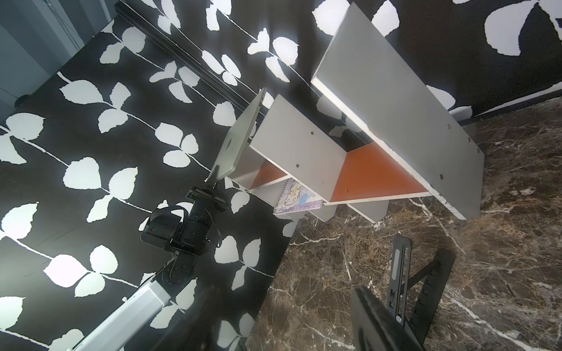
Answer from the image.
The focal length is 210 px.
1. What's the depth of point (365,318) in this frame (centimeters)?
Roughly 8.2 centimeters from the viewpoint.
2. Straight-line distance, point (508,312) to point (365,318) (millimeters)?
They're about 348 millimeters apart.
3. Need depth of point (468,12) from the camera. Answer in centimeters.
Point (468,12) sits about 34.0 centimeters away.
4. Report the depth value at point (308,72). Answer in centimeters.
It's roughly 59.2 centimeters from the lens.
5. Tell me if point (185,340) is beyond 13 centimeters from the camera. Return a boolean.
false
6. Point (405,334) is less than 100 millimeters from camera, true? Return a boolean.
true
